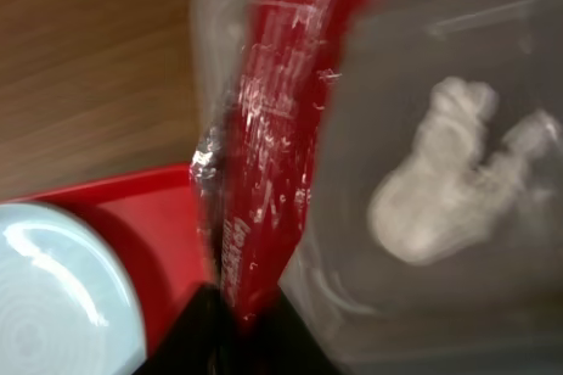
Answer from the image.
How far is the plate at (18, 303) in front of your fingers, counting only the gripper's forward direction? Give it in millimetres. roughly 128 millimetres
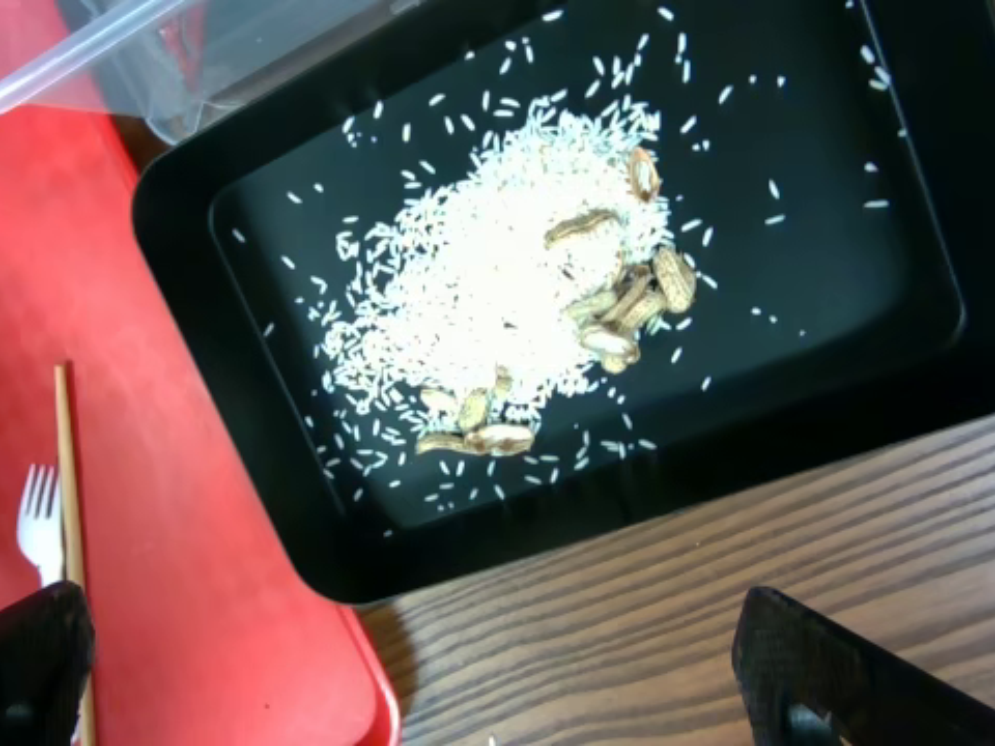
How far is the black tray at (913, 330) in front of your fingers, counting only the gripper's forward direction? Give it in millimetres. roughly 150 millimetres
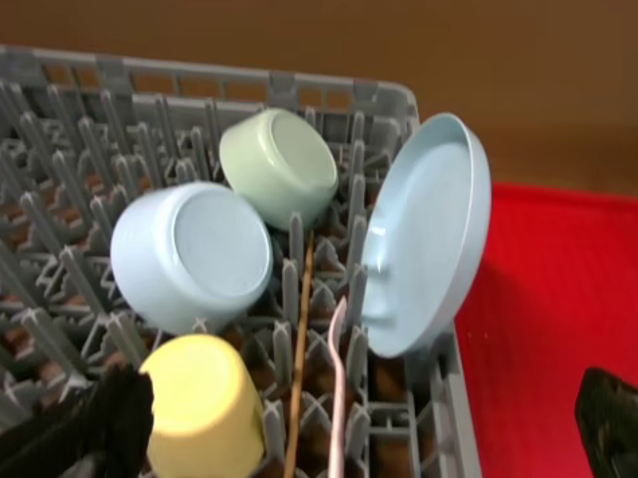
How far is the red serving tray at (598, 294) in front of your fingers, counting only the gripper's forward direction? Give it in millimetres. roughly 304 millimetres
